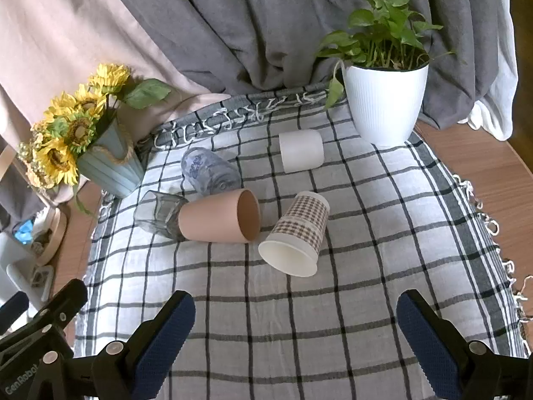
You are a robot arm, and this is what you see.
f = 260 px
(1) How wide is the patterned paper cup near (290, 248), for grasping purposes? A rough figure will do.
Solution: Roughly 6 centimeters.
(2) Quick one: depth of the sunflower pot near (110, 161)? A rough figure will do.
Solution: Somewhere near 42 centimeters.
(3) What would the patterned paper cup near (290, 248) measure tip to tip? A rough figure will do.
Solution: Roughly 11 centimeters.
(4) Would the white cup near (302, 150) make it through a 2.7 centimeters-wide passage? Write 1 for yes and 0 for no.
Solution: 0
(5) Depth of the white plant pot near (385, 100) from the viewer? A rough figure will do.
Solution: The depth is 34 centimeters.
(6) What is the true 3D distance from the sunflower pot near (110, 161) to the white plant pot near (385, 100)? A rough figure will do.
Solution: I'd say 50 centimeters.
